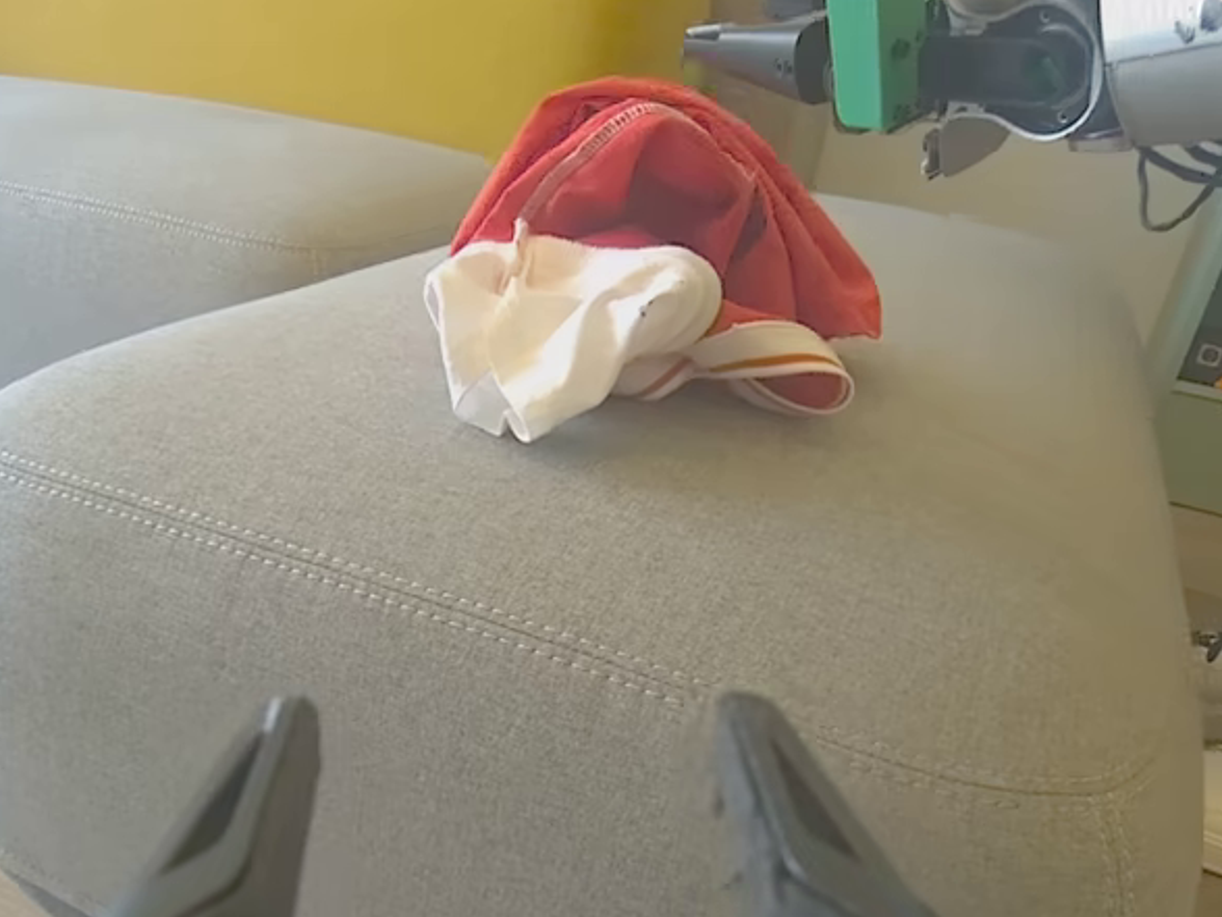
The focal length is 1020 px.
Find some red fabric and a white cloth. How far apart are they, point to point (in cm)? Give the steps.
Red fabric: pixel (639, 169), depth ≈ 44.2 cm
White cloth: pixel (574, 319), depth ≈ 40.8 cm
Gap in the image plane ≈ 8.0 cm
Depth gap = 44.2 - 40.8 = 3.4 cm
Total distance = √(gap in the image plane² + depth gap²) = √(8.0² + 3.4²) = 8.7 cm
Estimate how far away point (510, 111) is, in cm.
121.9
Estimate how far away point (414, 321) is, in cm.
53.4
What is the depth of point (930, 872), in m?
0.31
